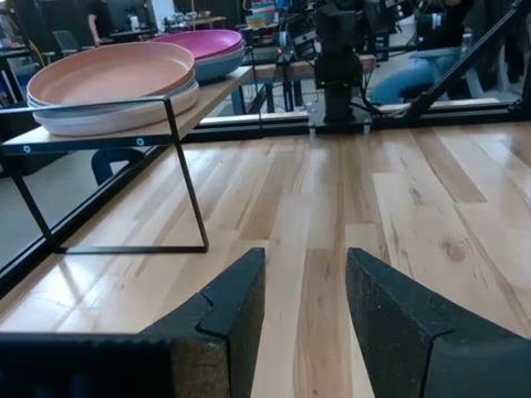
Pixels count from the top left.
Operator: Side of the terracotta plate at pixel (134, 70) with respect to the end effector: left or right?
Robot: left
Operator: What is the remaining forward travel for the fingers to reach the terracotta plate at pixel (134, 70)? No need to be exact.
Robot: 382 millimeters
Operator: in gripper-cam coordinates, is the terracotta plate at pixel (134, 70) an up move or a down move?
Robot: up
